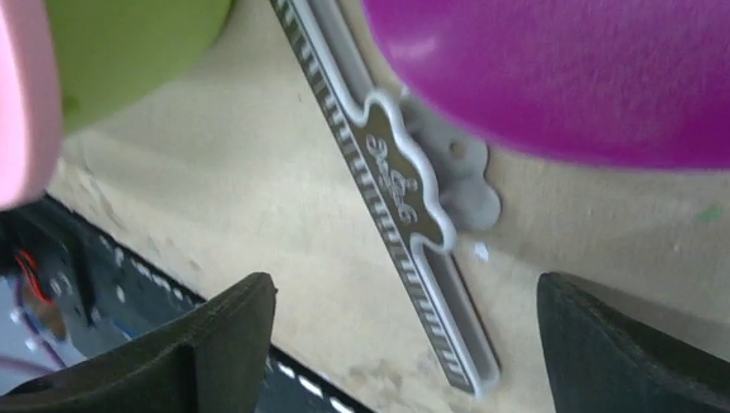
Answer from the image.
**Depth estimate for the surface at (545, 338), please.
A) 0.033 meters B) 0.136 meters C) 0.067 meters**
B

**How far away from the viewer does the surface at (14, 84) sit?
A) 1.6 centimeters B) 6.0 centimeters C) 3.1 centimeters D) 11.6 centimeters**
D

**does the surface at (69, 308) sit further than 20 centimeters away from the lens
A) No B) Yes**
B

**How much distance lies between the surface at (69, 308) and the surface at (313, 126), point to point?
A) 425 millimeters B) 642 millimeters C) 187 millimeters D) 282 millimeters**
D

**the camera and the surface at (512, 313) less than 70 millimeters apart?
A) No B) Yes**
A

